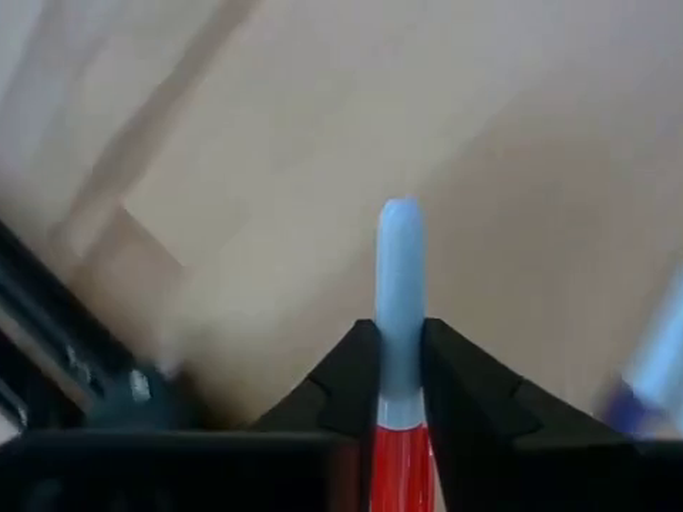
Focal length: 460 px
How far back from the surface at [293, 71] is the surface at [150, 307] along the optical axis (centimetres)? Digits only.
Answer: 4.1
Can you estimate how far the surface at [293, 71] is from the surface at [120, 118] (centimetres)? Digits only.
Answer: 8.2
The surface at [51, 251] or the surface at [488, 125], farther from camera?
Answer: surface at [51, 251]
How far is the surface at [488, 125] located from the surface at [145, 215] (centimetres)? Digits only.
Answer: 15.2
Distance of the surface at [195, 268] relative to the surface at [150, 307] (centimetres)? Digits only.
Answer: 3.4
what depth is the surface at [145, 215] at
Report lengths in centimetres. Digits only.
Answer: 21.1
In this picture, how far from the camera is the surface at [120, 118] (centimetres)? Digits only.
Answer: 20.2
